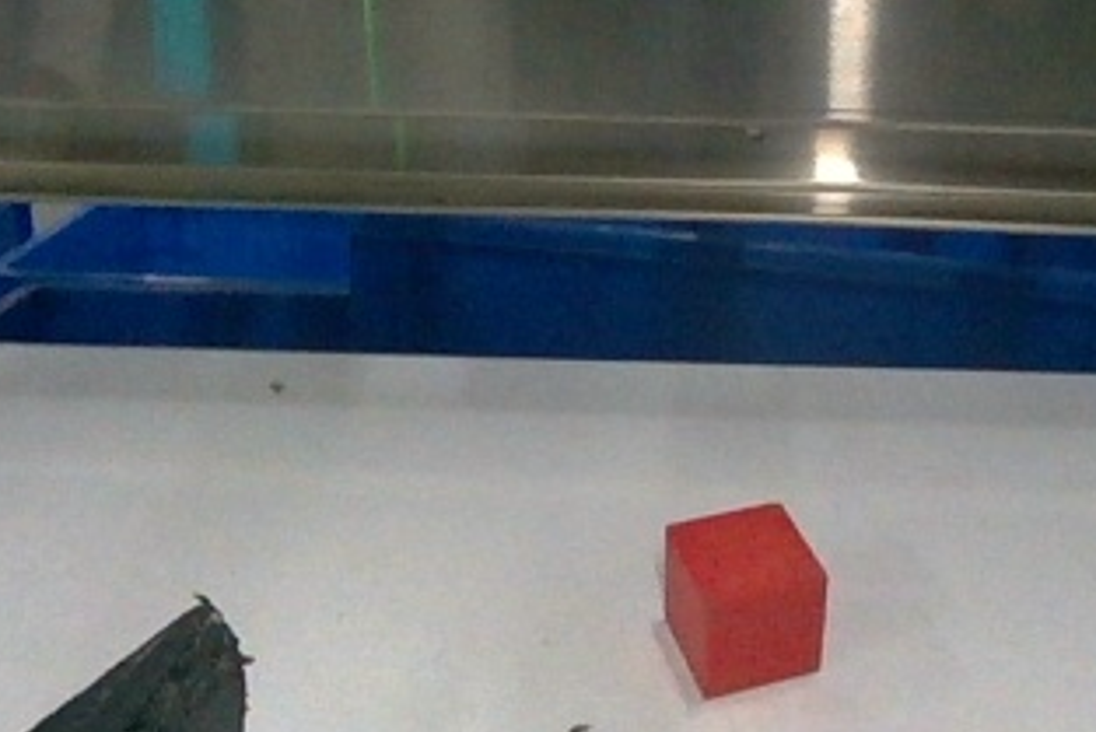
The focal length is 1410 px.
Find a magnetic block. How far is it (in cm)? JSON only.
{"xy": [747, 597], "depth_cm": 36.3}
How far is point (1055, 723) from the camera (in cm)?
37.4
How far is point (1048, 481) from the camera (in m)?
0.47
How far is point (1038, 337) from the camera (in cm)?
82.0
